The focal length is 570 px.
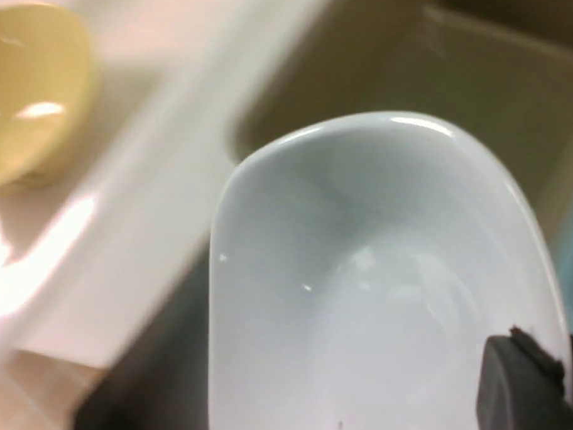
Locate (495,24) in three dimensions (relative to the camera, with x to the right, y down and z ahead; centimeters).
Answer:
(19.2, -17.5, 51.8)

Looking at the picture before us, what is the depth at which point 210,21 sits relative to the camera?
0.601m

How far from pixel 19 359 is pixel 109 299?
3.21 inches

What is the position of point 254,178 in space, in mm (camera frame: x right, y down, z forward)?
(-9, -10, 165)

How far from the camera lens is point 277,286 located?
7.02 inches

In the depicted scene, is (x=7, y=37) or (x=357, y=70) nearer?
(x=357, y=70)

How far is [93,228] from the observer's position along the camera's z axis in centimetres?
35.4

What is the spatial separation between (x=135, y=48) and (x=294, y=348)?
512 millimetres

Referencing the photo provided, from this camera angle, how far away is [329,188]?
15.9 cm

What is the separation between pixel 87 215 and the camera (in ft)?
1.152

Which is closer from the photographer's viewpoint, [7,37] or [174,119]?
[174,119]

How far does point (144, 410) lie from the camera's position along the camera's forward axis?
1.404 ft

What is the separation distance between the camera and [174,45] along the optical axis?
0.599 m

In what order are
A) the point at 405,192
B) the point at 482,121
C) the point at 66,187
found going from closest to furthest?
the point at 405,192
the point at 482,121
the point at 66,187

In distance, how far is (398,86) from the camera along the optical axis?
516 mm

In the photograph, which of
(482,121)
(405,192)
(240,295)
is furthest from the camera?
(482,121)

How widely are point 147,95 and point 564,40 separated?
15.26 inches

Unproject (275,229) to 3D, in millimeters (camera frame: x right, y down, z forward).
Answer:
(-3, 4, 172)

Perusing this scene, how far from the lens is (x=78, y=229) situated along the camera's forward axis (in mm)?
346

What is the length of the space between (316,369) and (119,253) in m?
0.351

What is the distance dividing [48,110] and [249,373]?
0.488 metres

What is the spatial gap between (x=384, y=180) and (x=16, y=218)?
49.0 centimetres

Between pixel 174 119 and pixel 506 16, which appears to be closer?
pixel 174 119
